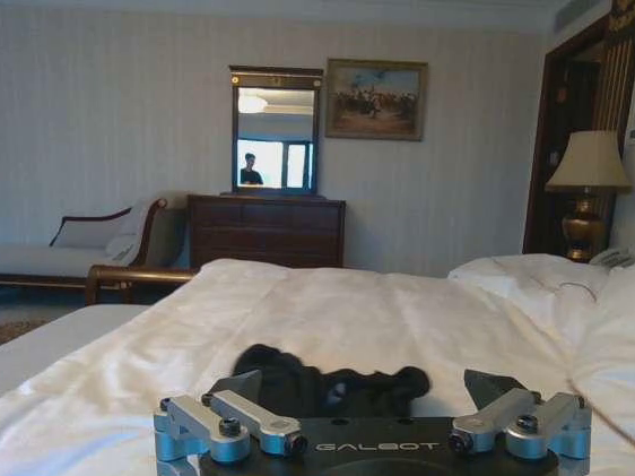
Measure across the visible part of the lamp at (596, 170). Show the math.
Real size ≈ 58.7 cm
Opposite edges: (564, 234), (615, 133)
Size in pixels = √((615 - 564)² + (234 - 133)²) = 113 px
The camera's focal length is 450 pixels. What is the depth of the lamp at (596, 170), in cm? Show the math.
Depth = focal length · real size / size in pixels = 450 · 58.7 / 113 = 233.8 cm
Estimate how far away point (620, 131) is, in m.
2.561
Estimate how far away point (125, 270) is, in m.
1.862
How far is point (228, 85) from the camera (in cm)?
357.9
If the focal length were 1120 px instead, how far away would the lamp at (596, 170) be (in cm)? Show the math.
Depth = focal length · real size / size in pixels = 1120 · 58.7 / 113 = 581.8 cm
